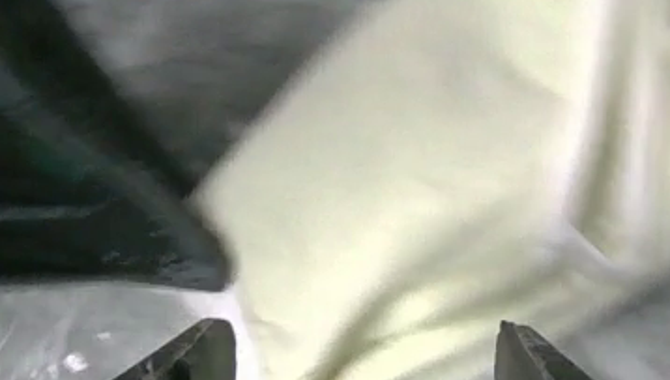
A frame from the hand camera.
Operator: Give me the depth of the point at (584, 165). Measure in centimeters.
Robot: Roughly 17.5 centimeters.
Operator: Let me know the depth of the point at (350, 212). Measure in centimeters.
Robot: The camera is 19.5 centimeters from the point at (350, 212).
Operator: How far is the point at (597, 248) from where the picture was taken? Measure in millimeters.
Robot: Around 180 millimeters.
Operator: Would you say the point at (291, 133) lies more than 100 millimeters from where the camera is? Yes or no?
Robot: yes
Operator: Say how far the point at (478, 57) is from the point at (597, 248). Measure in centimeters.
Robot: Looks like 5.1 centimeters.
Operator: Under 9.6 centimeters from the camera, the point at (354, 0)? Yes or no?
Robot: no
